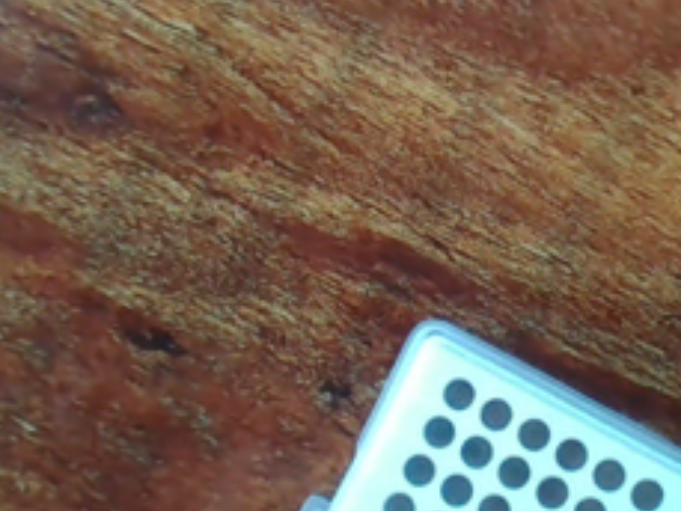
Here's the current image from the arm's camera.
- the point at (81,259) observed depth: 40.2 centimetres
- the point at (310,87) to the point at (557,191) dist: 7.9 centimetres
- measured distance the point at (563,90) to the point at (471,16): 3.5 centimetres
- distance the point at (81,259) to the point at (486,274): 11.8 centimetres
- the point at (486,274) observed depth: 38.9 centimetres
